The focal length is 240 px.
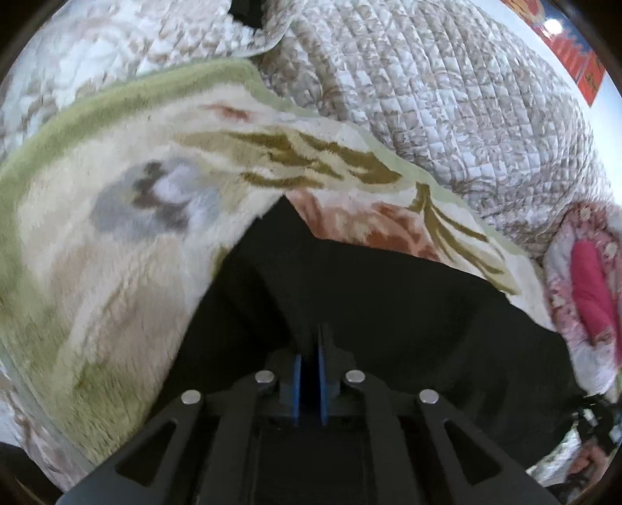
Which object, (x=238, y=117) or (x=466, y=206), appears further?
(x=466, y=206)

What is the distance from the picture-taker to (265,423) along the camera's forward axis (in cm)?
6.4

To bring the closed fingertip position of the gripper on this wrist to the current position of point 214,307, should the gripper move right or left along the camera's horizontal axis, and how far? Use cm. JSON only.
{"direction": "left", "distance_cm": 4.5}

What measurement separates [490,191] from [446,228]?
0.229 m

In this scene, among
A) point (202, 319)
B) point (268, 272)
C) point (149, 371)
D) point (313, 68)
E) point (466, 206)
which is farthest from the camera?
point (466, 206)

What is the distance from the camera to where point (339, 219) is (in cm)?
22.4

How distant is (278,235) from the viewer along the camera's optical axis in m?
0.154

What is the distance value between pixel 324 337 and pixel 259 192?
0.112 meters

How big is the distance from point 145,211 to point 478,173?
21.12 inches

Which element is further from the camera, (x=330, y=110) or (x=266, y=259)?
(x=330, y=110)

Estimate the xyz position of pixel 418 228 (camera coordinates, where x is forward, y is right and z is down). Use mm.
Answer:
(257, 130, -46)

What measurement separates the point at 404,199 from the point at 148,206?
29.0 centimetres

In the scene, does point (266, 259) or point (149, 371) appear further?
point (266, 259)

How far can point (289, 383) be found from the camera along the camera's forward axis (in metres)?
0.077

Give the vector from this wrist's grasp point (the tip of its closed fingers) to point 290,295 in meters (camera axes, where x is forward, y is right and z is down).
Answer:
(-0.009, -0.009, -0.020)

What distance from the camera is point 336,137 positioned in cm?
26.5

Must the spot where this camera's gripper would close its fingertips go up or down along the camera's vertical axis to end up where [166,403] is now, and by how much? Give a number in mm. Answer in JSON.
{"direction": "down", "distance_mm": 23}

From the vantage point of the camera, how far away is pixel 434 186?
35.9 centimetres

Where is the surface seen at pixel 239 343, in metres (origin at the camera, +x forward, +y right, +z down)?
(0.104, -0.032, 0.036)

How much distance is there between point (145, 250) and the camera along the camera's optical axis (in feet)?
0.320

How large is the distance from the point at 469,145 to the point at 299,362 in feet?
1.655

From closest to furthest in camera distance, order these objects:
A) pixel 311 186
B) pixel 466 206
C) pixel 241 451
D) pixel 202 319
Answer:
pixel 241 451
pixel 202 319
pixel 311 186
pixel 466 206

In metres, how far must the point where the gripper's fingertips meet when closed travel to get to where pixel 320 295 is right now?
0.026

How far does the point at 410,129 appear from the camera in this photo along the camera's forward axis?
0.360 metres

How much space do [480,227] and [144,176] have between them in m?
0.460

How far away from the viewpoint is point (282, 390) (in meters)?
0.074

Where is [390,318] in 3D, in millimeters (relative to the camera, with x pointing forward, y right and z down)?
(158, 57, 36)
